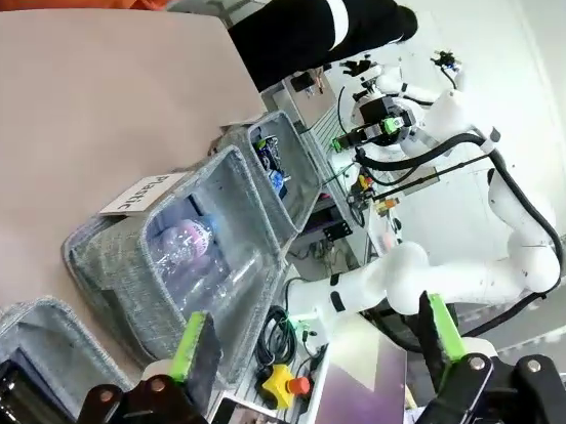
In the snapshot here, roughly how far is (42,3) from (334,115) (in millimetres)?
2310

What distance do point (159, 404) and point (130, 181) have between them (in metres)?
0.435

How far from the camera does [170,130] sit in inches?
23.34

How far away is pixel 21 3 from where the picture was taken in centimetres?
44.0

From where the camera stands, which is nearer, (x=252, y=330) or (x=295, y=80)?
(x=252, y=330)

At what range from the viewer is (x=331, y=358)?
1.016m

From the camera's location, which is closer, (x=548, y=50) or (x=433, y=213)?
(x=548, y=50)

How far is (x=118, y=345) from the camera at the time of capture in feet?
1.215

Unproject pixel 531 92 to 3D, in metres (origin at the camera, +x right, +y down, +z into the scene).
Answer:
(2.223, -1.084, 2.703)

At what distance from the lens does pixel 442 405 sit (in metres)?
0.075

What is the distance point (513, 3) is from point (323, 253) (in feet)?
9.137

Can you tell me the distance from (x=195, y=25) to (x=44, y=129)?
1.813ft

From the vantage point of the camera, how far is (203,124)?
0.692 metres

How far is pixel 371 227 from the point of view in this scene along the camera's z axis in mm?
2081

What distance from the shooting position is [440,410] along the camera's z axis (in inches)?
2.90

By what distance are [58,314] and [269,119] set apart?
0.618 m

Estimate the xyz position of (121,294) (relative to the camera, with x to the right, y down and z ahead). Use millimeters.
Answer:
(-155, 78, 328)

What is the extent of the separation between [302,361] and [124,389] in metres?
0.727

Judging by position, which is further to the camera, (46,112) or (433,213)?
(433,213)

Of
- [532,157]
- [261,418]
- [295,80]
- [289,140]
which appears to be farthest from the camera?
[532,157]

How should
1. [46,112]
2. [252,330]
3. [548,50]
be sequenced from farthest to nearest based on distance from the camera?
1. [548,50]
2. [252,330]
3. [46,112]

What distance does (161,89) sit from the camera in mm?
602

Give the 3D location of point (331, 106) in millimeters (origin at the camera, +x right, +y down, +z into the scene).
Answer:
(352, -777, 2636)
